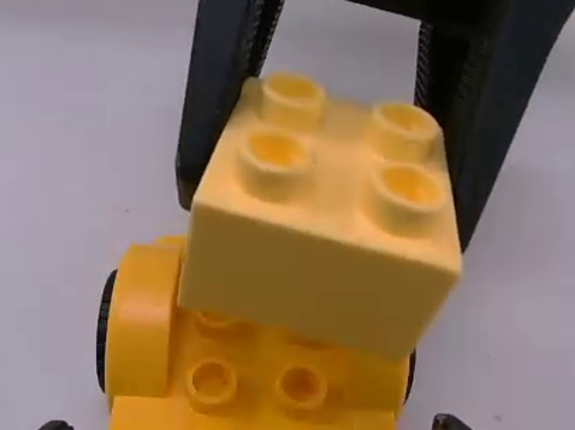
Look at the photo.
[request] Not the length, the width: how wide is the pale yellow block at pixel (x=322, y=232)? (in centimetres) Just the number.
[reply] 3.3
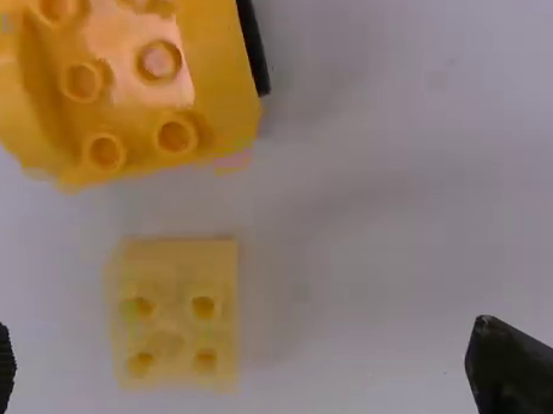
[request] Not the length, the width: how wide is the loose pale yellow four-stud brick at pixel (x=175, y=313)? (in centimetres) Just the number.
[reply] 3.3
